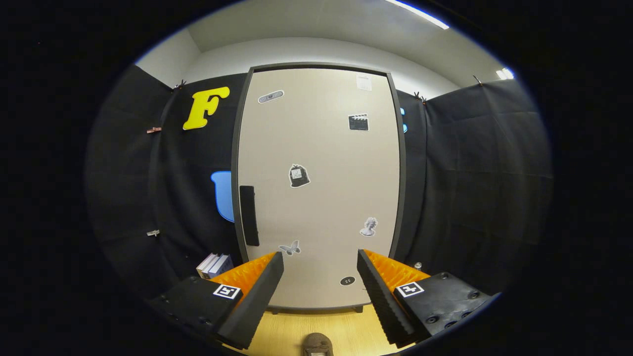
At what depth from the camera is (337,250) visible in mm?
342

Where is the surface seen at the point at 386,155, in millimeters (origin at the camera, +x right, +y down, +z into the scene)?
(143, -73, 329)

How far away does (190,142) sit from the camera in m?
0.61

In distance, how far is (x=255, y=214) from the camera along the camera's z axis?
0.33 m

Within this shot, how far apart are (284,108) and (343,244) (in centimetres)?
37.2

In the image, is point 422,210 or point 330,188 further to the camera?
point 422,210

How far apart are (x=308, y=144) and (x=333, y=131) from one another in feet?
0.20

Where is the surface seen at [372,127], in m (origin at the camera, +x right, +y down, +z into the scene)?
(0.113, -0.144, 0.324)

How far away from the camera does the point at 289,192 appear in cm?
32.8

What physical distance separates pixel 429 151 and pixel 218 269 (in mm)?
1298

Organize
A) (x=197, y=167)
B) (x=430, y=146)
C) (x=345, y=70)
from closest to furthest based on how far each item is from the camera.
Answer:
(x=345, y=70), (x=197, y=167), (x=430, y=146)

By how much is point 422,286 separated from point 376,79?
1.497 feet

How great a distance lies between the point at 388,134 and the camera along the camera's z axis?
1.067ft

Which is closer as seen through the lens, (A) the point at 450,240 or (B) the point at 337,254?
(B) the point at 337,254

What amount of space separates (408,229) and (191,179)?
4.367ft

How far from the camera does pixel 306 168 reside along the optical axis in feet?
1.07

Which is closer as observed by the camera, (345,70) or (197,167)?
(345,70)

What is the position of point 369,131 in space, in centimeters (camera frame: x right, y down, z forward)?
(10.4, -13.3, 32.4)

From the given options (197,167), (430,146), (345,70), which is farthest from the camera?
(430,146)

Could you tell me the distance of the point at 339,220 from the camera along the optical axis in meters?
0.34

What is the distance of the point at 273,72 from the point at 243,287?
46.6cm

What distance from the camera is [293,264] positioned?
1.121 feet

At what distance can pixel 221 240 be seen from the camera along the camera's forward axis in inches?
26.45
